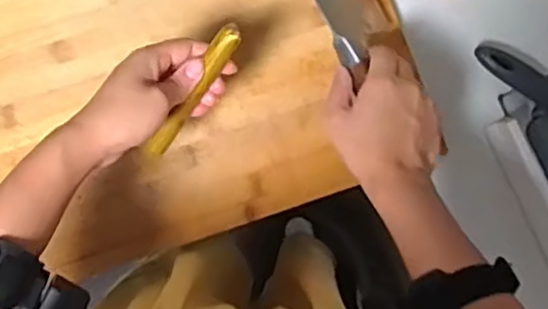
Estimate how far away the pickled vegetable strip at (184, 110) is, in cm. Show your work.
Edge pixels: (236, 25), (151, 156)
Physical size ≈ 12.1 cm
Size in the image = √((236 − 151)² + (156 − 25)²) = 156 px
Focal length ≈ 650 px
Distance = focal length × physical size ÷ size in the image = 650 × 12.1 ÷ 156 = 50.4 cm
